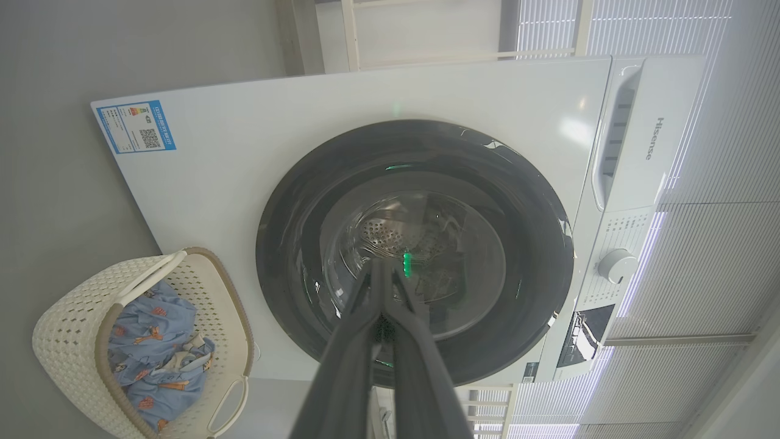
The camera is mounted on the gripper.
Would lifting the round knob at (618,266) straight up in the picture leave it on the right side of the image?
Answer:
yes
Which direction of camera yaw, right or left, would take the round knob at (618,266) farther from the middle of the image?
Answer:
left
